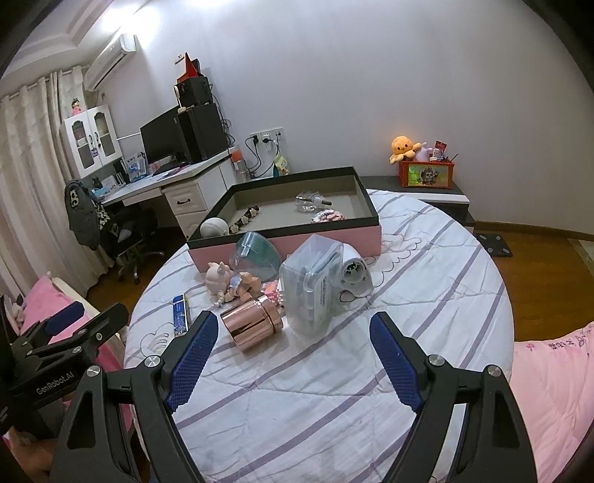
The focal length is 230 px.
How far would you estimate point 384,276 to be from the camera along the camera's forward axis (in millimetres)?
265

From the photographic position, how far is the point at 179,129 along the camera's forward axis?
1157 mm

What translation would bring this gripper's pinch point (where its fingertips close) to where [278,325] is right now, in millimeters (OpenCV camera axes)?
(-15, 33, 91)

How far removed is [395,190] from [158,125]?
1.749 m

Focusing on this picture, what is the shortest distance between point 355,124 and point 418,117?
1.358ft

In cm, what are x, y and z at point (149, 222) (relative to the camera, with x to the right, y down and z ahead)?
(-125.4, -28.3, 172.0)

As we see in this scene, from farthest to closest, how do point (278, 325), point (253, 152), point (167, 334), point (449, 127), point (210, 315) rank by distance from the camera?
point (253, 152) → point (449, 127) → point (167, 334) → point (278, 325) → point (210, 315)

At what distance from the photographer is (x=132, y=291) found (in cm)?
156.3

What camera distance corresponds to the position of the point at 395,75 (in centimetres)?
93.4

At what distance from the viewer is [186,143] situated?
121.9 cm

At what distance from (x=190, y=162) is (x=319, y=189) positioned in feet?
3.872

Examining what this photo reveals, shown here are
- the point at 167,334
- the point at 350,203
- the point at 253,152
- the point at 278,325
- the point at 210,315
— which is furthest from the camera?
the point at 253,152

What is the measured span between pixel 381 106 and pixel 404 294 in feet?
4.378

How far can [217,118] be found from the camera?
4.274ft

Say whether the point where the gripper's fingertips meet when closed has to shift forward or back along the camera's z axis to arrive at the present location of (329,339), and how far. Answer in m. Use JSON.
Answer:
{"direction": "forward", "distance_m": 0.085}

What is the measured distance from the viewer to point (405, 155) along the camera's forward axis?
3.493 feet

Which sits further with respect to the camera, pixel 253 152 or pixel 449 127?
pixel 253 152

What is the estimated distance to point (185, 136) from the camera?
3.905 ft

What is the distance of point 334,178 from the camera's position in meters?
0.466

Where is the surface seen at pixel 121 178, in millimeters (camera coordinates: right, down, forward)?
(-1893, -852, 1917)

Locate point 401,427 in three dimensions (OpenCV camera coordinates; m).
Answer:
(0.085, 0.134, 0.125)

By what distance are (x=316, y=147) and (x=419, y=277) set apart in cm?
134.8

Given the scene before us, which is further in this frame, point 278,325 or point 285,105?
point 285,105

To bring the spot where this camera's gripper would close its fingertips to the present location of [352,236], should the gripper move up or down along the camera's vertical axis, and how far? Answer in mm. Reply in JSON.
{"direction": "up", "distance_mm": 60}

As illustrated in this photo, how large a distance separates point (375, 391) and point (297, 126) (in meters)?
1.500

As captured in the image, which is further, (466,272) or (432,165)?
(432,165)

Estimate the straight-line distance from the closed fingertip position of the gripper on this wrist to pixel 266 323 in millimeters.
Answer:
93
